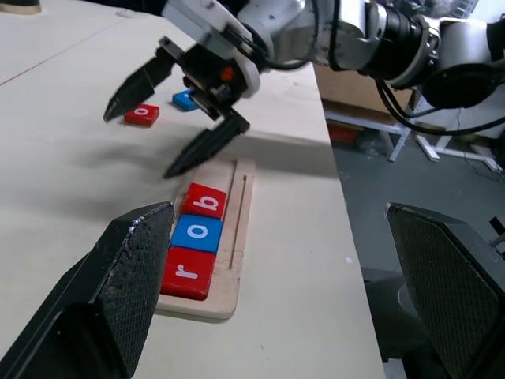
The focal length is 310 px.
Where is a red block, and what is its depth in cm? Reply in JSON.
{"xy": [188, 268], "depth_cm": 20.5}
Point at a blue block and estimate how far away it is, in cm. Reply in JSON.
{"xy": [197, 232], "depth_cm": 23.0}
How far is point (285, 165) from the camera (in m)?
0.337
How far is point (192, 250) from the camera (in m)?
0.217
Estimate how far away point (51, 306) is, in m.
0.056
